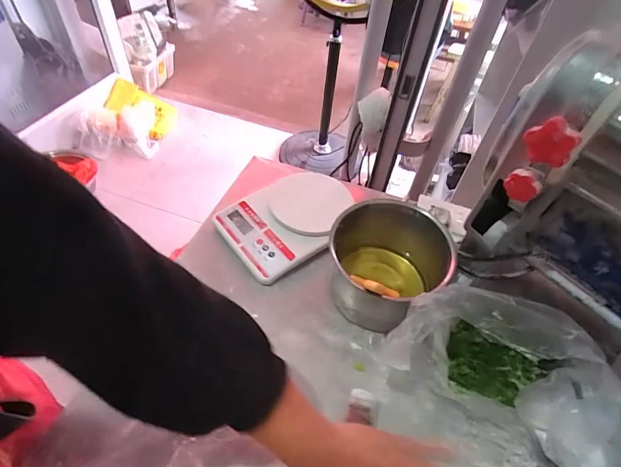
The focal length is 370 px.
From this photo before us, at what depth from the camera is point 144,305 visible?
26.2 centimetres

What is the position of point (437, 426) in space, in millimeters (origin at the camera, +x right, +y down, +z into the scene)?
(150, 227, 431)

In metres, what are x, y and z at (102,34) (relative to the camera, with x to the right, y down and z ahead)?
(-1.023, -0.976, 1.799)

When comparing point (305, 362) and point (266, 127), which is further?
point (266, 127)

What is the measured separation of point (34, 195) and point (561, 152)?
357mm

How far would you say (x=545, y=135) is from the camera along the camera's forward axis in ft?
0.91

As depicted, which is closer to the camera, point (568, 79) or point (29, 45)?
point (568, 79)

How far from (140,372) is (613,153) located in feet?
1.34

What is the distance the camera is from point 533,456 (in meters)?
0.42

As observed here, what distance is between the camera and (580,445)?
323 millimetres

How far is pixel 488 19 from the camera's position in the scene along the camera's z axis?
25.98 inches

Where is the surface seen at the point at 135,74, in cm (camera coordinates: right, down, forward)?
(-99.8, -90.3, 208.5)

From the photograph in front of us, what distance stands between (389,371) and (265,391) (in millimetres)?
208

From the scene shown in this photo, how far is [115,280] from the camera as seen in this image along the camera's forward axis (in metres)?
0.25

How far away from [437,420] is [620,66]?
0.39 meters

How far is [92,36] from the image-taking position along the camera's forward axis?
1785 mm

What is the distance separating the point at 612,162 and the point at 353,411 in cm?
34.1

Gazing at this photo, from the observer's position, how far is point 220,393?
29.2cm

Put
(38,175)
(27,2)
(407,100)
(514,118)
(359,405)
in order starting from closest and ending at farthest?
(38,175) → (514,118) → (359,405) → (407,100) → (27,2)

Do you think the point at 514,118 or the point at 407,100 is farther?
the point at 407,100

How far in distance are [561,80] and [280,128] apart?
189.2 cm

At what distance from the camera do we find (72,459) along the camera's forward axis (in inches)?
14.79

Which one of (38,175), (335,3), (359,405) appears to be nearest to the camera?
(38,175)
